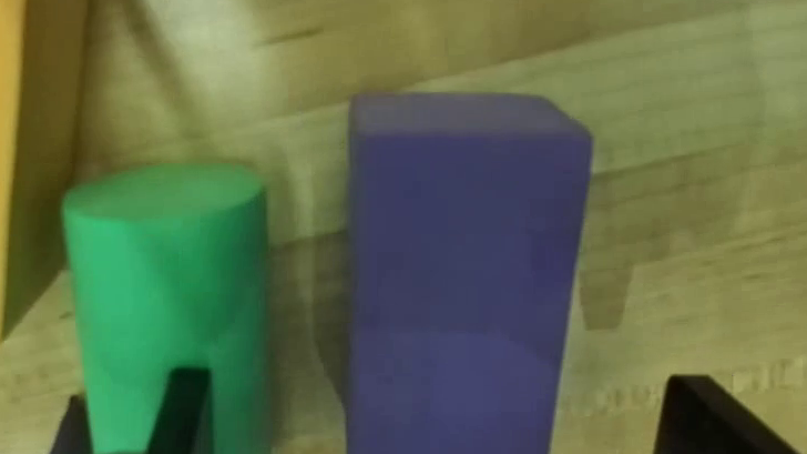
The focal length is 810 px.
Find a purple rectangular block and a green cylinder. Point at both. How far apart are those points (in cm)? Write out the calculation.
Purple rectangular block: at (459, 314), depth ~ 13.6 cm
Green cylinder: at (173, 302), depth ~ 14.2 cm
Gap across the image ~ 4.9 cm
Depth gap = 14.2 - 13.6 = 0.6 cm
Straight-line distance = sqrt(gap across the image**2 + depth gap**2) = sqrt(4.9**2 + 0.6**2) = 4.9 cm
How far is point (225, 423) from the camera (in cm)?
15.5
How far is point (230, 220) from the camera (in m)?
0.141
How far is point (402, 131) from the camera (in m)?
0.126
